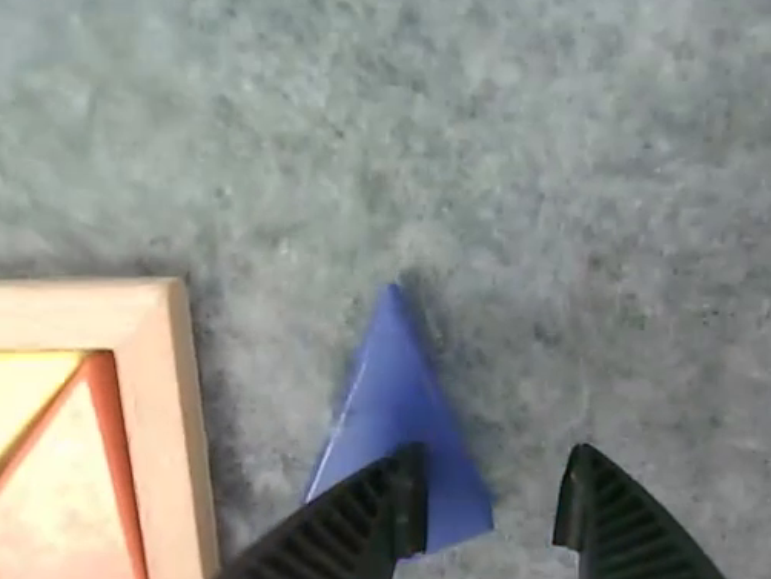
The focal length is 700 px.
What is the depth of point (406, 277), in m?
0.123
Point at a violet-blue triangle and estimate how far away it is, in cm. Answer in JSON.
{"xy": [398, 412], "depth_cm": 11.7}
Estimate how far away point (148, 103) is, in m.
0.116
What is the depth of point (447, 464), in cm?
12.0
